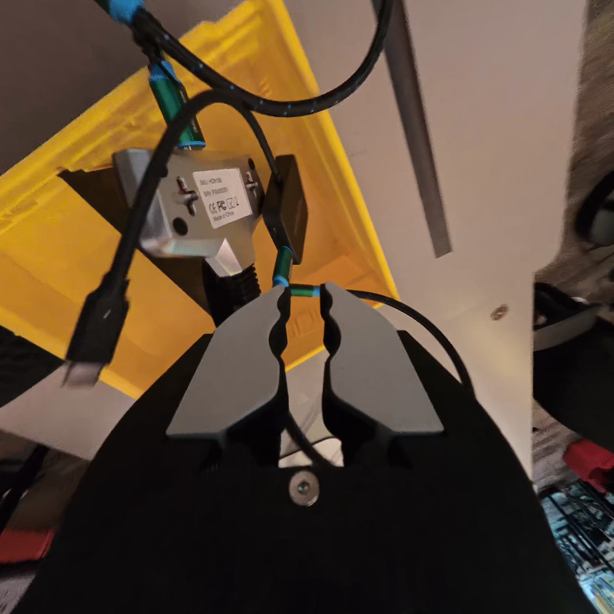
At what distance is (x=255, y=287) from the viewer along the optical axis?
16.0 cm

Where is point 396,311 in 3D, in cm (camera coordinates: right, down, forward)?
(13.0, 0.5, 38.2)

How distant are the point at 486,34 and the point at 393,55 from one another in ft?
0.280

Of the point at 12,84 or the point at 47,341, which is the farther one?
the point at 47,341

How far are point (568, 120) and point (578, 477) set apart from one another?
5.999 metres

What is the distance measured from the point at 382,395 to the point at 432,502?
27mm

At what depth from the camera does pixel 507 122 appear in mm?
269

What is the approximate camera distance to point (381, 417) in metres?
0.068

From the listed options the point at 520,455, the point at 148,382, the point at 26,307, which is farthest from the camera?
the point at 520,455

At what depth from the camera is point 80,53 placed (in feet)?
0.586

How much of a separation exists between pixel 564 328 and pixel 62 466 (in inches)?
82.02

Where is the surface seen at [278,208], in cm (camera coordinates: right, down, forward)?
(-1.8, -6.2, 16.4)

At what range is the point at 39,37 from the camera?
0.171 meters

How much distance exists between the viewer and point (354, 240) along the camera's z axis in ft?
0.756

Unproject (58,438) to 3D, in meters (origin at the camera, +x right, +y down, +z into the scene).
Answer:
(-0.337, 0.178, 0.361)

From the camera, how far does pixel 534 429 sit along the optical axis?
2597 millimetres

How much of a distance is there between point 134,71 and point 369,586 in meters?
0.293

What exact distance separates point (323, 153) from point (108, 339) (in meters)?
0.161

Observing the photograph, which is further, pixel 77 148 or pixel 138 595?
pixel 77 148

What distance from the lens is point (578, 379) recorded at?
2.734ft

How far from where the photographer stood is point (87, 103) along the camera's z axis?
0.193m

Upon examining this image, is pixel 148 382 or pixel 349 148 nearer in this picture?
pixel 349 148

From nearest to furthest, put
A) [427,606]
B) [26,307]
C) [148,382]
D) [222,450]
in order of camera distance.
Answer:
[427,606]
[222,450]
[26,307]
[148,382]
